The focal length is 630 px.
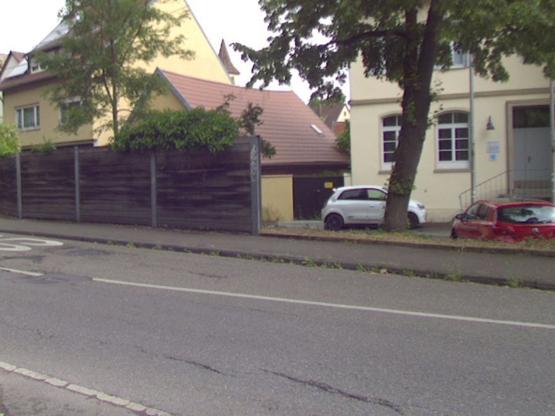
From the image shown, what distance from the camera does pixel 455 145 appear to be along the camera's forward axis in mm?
30717

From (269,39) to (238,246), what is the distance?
241 inches

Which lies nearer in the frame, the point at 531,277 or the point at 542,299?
the point at 542,299

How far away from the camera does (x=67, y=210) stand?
17.1 metres

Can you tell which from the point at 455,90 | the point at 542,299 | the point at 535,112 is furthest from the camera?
the point at 535,112

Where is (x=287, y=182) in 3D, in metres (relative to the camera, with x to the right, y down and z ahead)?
(0.34, -1.02, 26.63)

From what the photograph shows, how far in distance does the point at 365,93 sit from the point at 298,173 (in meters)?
6.65

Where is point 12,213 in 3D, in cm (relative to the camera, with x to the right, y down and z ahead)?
(-857, 20, 1931)

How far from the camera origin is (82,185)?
16.6m

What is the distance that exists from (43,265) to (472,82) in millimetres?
16586

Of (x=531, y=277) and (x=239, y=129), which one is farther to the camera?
(x=239, y=129)

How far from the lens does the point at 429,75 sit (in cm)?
1394

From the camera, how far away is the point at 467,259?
10105 mm

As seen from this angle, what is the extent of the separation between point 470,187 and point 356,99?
17.1 feet

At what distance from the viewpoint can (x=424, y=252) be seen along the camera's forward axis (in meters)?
11.0

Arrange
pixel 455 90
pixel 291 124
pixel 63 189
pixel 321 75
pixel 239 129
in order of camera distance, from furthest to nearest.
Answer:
1. pixel 291 124
2. pixel 455 90
3. pixel 63 189
4. pixel 321 75
5. pixel 239 129

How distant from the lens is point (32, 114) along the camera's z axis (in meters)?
35.4

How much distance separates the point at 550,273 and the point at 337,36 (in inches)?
377

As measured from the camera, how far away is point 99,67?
15754 mm

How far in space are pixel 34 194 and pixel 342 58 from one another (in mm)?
9691

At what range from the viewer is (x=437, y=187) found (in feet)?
83.5

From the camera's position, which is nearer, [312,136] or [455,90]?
[455,90]

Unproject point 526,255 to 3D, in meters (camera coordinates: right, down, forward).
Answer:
(3.65, 0.67, 10.51)
